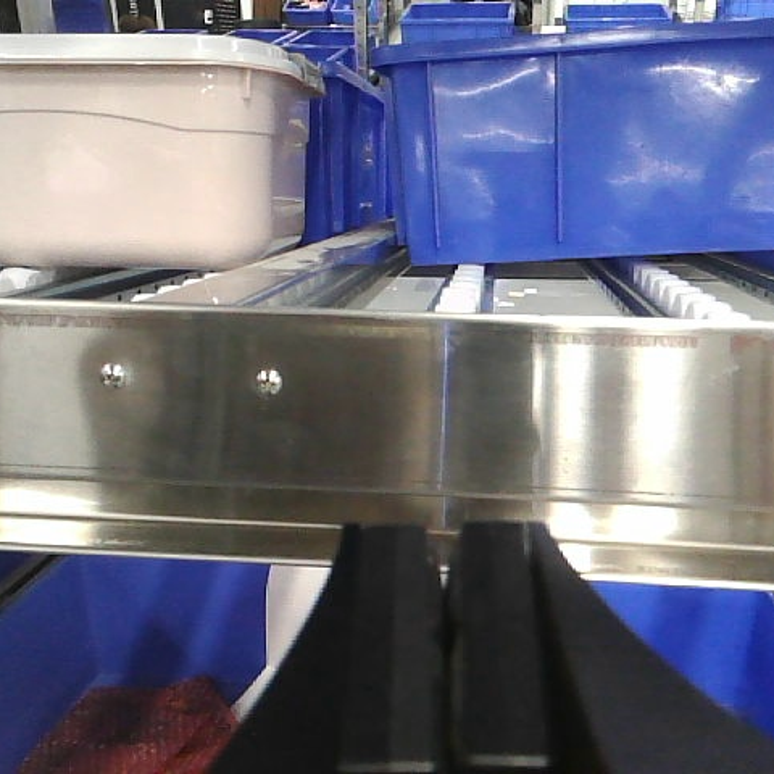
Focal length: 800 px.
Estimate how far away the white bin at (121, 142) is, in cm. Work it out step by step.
Physical size ≈ 15.2 cm
Edge pixels: (121, 34), (121, 266)
Size in the image = 266 − 34 = 232 px
Depth = focal length × physical size ÷ size in the image = 800 × 15.2 ÷ 232 = 52.4 cm
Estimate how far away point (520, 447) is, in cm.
28.3
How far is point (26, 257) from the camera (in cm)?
56.6
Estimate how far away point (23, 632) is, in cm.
82.5
